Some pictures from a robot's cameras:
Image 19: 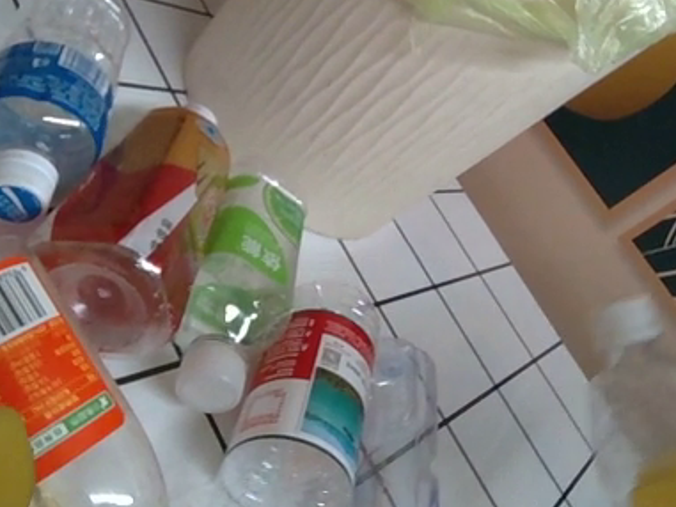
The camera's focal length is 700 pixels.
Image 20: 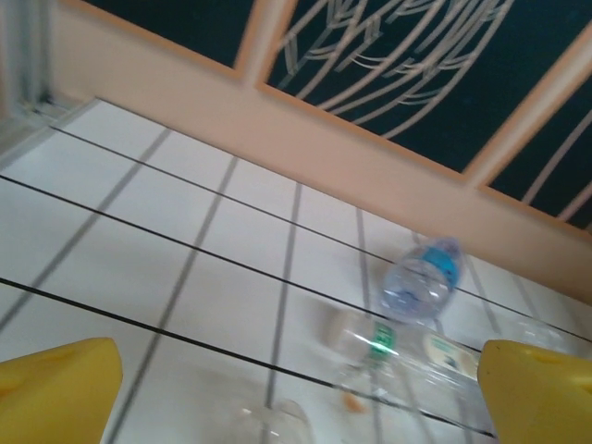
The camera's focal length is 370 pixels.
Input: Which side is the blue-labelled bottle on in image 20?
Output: Right.
